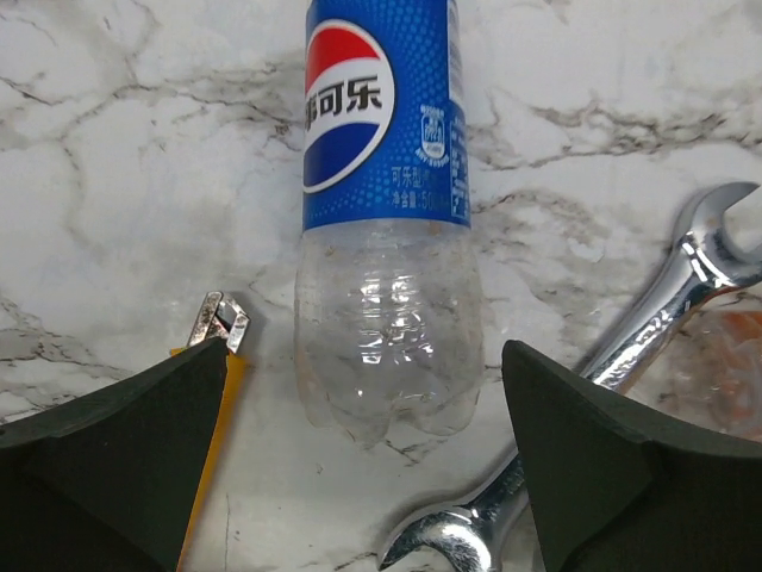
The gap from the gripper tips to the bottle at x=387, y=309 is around 1.5cm.
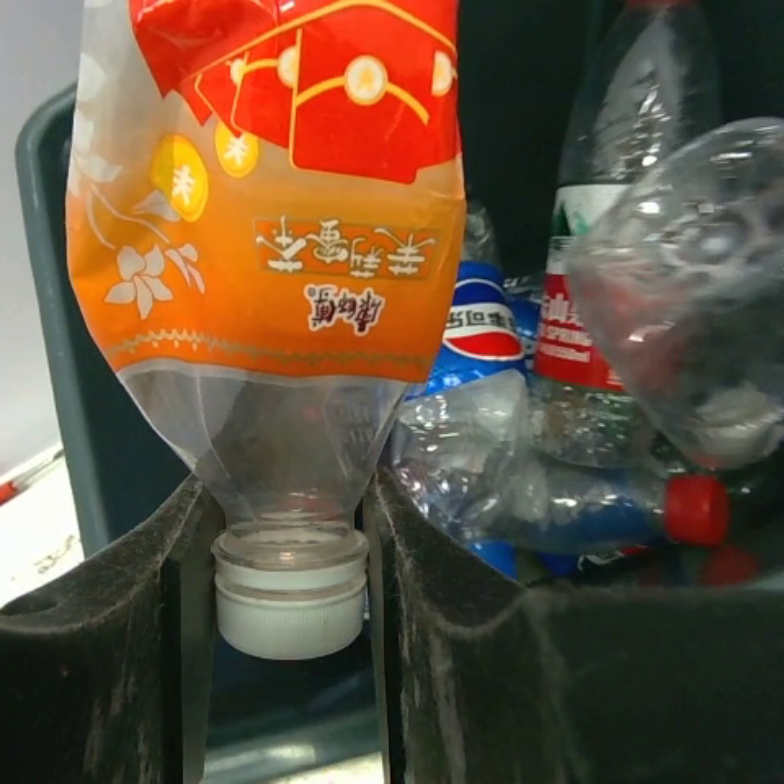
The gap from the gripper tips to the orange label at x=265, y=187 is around 7.6cm.
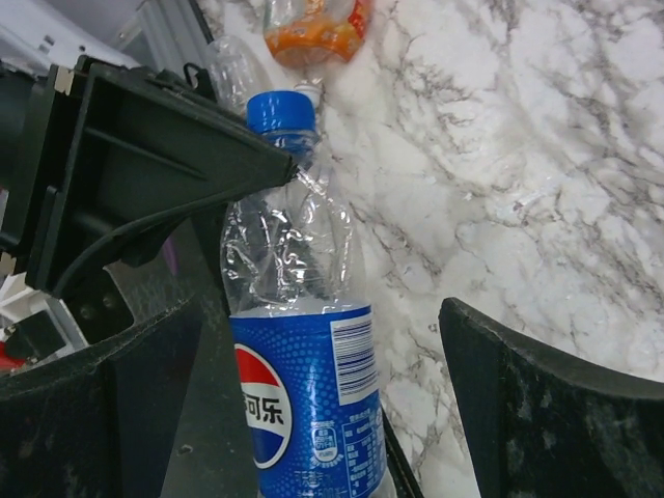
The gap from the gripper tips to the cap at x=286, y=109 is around 8.2cm.
